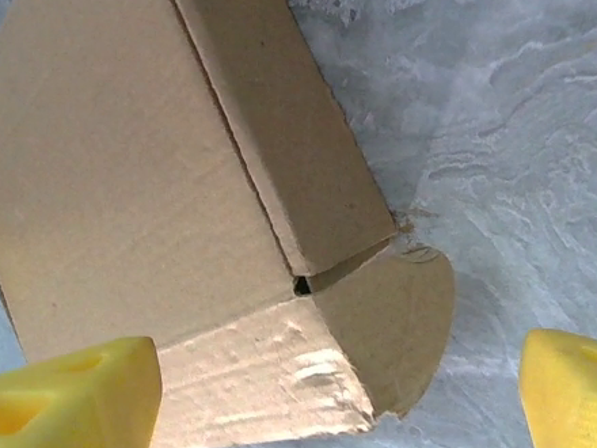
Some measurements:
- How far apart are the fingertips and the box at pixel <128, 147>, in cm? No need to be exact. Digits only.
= 10
